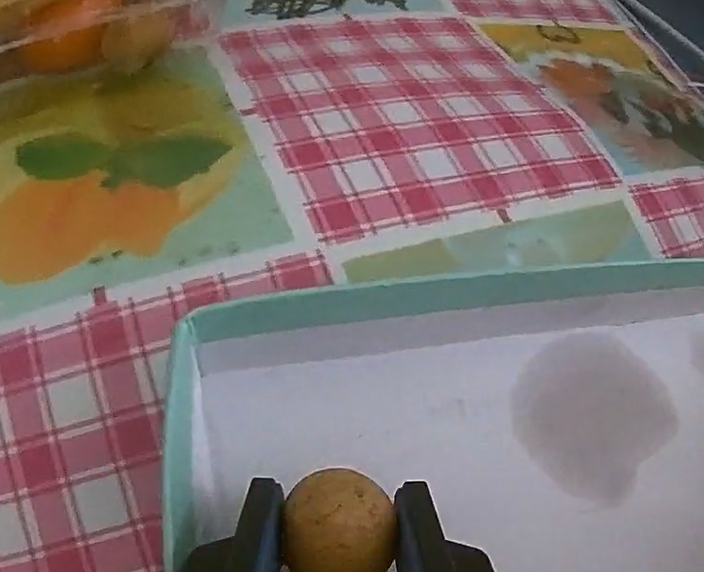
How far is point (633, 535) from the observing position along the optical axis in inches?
5.50

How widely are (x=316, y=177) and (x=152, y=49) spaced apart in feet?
0.281

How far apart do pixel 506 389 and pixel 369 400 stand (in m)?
0.039

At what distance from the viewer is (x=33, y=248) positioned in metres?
0.150

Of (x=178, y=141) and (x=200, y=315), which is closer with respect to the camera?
(x=200, y=315)

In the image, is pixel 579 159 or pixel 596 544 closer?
pixel 596 544

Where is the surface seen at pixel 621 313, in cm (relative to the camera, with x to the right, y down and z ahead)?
(8.5, 0.7, 17.0)

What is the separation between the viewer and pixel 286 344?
14.3 centimetres

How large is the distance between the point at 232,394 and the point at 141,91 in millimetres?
122

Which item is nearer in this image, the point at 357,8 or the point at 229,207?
the point at 229,207

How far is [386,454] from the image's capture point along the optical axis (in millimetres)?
140

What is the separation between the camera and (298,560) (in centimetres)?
10.1

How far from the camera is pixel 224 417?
136 millimetres

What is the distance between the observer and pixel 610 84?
0.257 m

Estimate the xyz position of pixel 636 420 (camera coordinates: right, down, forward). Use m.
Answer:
(0.087, 0.039, 0.159)

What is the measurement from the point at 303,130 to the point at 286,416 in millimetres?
100

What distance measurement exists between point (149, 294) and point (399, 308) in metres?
0.066

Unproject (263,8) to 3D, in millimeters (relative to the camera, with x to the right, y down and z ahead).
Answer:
(-39, -128, 242)

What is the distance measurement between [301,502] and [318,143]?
12.2cm

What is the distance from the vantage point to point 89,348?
0.139 m

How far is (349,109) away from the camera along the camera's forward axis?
7.96 inches

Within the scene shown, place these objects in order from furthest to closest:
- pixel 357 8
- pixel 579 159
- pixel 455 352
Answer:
pixel 357 8, pixel 579 159, pixel 455 352

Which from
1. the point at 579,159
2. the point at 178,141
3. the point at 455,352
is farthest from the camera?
the point at 579,159
